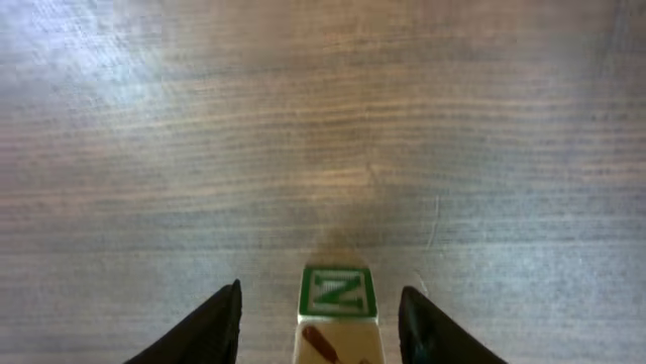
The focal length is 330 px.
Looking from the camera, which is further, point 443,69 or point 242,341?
point 242,341

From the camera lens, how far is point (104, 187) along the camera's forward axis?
13.4cm

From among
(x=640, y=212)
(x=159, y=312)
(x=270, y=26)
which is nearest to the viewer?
(x=270, y=26)

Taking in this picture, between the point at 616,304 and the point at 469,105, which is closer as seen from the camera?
the point at 469,105

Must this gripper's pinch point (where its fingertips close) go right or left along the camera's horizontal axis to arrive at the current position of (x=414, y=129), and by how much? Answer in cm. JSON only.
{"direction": "right", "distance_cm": 3.5}

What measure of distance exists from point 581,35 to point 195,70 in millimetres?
129

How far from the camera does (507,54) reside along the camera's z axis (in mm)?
108

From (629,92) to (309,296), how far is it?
0.438 ft

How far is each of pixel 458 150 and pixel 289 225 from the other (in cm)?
7.3

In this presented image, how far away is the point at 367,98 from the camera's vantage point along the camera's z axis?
0.380ft

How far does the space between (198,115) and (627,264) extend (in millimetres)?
187

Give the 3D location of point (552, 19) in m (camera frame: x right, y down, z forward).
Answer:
(0.075, -0.052, 0.104)

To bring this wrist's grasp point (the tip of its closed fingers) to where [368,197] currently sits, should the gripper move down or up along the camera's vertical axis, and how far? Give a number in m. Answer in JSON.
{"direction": "up", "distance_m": 0.028}

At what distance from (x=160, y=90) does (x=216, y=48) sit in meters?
0.026

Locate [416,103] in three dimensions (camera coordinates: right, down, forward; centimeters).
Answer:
(3.4, -2.8, 11.6)

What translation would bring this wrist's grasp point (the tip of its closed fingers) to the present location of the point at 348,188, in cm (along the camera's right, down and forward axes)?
(1.2, -3.2, 3.5)

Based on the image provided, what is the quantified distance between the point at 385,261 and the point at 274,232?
0.163 ft

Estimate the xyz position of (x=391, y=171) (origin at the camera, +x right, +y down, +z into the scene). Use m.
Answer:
(0.028, -0.004, 0.126)

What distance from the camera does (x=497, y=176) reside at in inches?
4.93

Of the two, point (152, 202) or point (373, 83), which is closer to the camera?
point (373, 83)

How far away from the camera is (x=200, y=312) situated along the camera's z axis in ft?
0.242

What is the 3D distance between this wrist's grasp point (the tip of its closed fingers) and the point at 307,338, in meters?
0.023

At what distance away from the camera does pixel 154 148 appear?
0.415 ft

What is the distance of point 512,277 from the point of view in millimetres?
144

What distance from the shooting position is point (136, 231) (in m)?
0.142

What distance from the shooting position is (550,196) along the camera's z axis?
0.419ft

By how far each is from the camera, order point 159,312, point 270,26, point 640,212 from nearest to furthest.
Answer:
1. point 270,26
2. point 640,212
3. point 159,312
